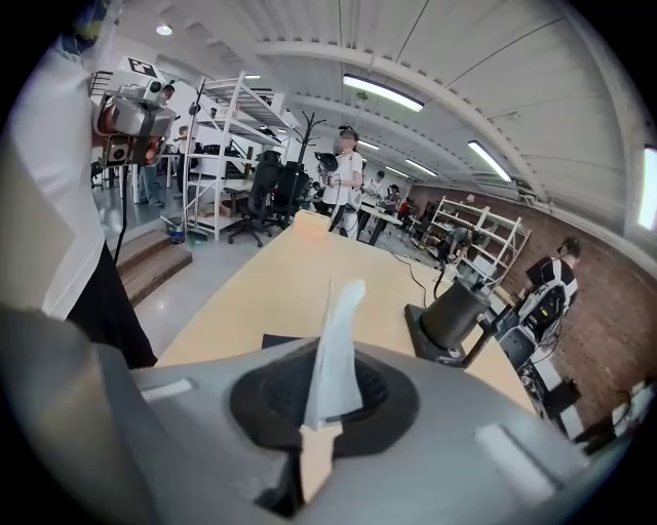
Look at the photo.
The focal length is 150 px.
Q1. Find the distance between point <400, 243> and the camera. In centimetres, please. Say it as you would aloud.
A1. Four hundred thirty-one centimetres

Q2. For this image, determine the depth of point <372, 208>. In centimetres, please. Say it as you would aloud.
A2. Two hundred sixty-four centimetres

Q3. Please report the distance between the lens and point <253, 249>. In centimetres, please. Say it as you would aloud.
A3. One hundred eighty-one centimetres

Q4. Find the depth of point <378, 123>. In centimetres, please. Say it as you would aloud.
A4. Two hundred ninety-five centimetres

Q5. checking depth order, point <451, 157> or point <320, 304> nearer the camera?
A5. Point <320, 304>

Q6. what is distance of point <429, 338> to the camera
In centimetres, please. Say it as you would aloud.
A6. Thirty-two centimetres

